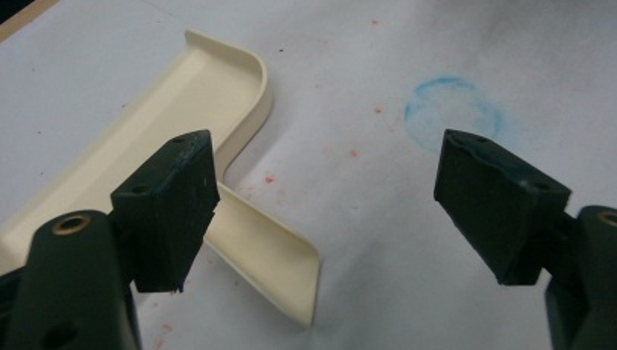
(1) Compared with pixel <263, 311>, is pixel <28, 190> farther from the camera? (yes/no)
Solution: Yes.
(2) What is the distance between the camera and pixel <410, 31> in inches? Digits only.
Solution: 7.9
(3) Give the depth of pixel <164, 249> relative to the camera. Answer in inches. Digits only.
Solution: 3.0
